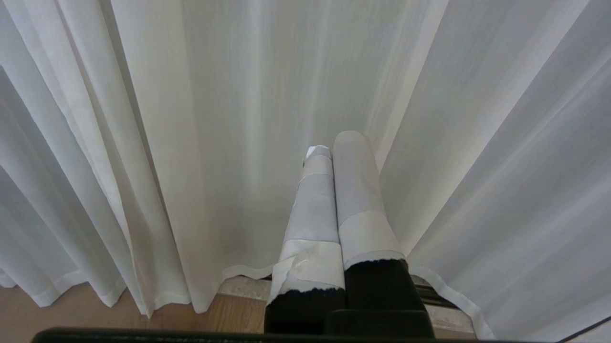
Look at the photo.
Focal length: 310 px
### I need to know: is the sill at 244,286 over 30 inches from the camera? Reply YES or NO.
YES

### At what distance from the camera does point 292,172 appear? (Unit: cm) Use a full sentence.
The camera is separated from point 292,172 by 66 centimeters.

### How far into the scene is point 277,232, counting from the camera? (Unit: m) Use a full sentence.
Point 277,232 lies at roughly 0.83 meters from the camera.

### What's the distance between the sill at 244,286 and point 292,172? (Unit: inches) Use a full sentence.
Taking depth into account, the sill at 244,286 and point 292,172 are 24 inches apart.

